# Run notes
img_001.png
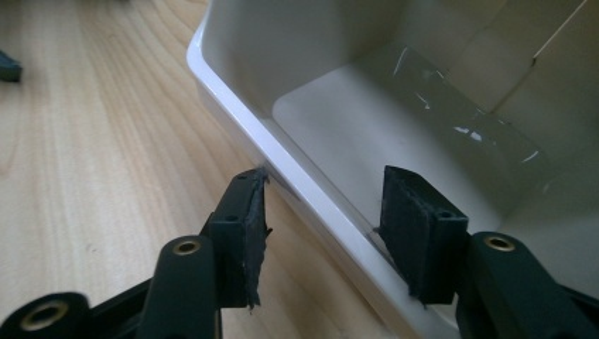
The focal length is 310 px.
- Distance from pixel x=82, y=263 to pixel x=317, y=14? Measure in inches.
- It's about 6.5 inches.
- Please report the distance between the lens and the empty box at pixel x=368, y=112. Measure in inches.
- I'd estimate 7.6 inches.
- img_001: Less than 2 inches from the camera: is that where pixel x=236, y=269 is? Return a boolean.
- false
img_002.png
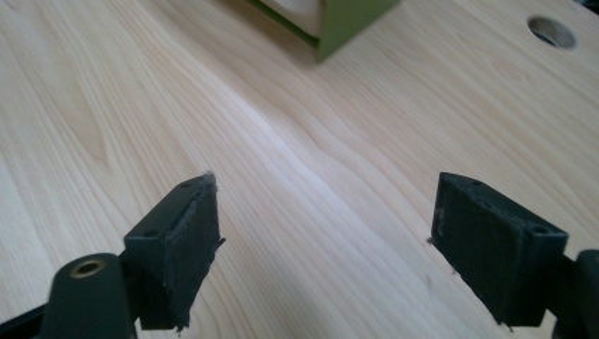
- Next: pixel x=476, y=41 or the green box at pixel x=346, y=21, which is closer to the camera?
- The green box at pixel x=346, y=21 sits closer.
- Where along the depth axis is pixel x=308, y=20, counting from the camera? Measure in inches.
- Roughly 7.9 inches from the viewpoint.
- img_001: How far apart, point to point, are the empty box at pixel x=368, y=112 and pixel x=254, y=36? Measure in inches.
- They're about 3.3 inches apart.
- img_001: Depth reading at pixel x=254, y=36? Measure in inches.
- Estimated at 5.9 inches.
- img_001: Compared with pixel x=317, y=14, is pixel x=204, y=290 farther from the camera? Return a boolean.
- false
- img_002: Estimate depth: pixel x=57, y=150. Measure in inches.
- Somewhere near 6.5 inches.
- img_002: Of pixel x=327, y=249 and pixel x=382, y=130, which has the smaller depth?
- Closer: pixel x=327, y=249
